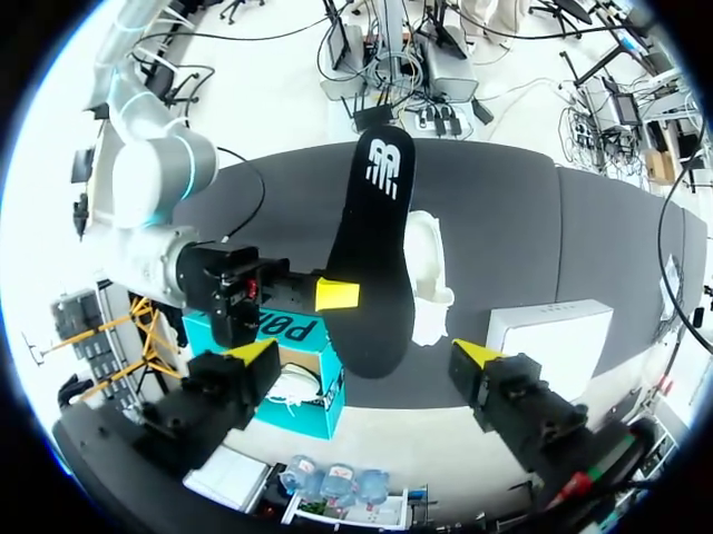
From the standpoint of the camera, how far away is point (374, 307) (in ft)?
0.709

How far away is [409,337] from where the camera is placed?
0.220 meters

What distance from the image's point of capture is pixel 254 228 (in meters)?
0.565

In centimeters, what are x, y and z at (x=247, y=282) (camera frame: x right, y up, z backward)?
(-10.0, -1.8, -19.0)

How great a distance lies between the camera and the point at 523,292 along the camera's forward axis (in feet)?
1.541

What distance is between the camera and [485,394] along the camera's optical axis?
0.066 meters

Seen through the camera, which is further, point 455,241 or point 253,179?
point 253,179

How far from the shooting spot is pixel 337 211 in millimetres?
520

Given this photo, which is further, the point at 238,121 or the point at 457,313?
the point at 238,121

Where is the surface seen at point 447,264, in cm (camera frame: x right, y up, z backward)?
(19.0, -0.4, -49.5)

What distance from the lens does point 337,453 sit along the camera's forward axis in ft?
5.364

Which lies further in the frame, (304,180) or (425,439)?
(425,439)

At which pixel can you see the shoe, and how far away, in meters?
(430, 277), 0.411 meters

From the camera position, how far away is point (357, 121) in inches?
41.28

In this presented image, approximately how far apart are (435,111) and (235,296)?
3.983 ft

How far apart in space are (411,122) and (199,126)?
1.684m

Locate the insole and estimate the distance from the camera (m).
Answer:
(373, 256), 0.209 m

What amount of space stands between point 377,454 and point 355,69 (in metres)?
2.719

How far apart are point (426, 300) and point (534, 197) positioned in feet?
1.255
